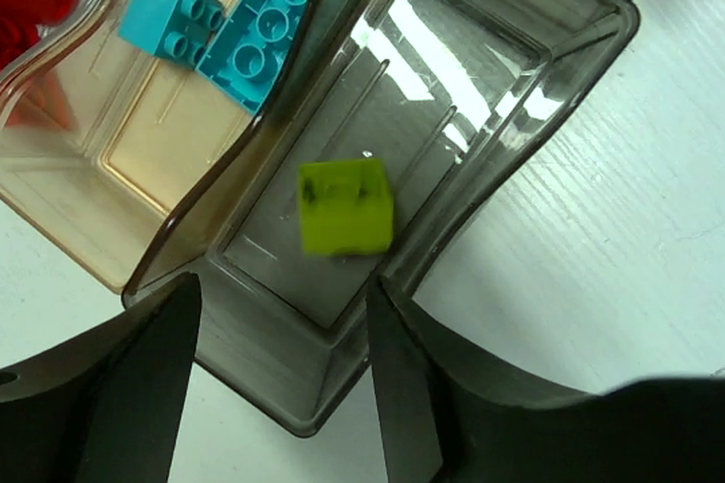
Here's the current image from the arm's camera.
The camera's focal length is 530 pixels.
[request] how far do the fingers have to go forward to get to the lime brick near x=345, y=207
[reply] 4.9cm.
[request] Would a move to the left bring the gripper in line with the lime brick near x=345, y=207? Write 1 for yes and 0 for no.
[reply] 0
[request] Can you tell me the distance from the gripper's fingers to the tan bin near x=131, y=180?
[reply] It's 13.1cm.
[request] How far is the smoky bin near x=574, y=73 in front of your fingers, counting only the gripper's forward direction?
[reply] Approximately 5.0cm.
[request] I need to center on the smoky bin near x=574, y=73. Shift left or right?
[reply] Easy: right.
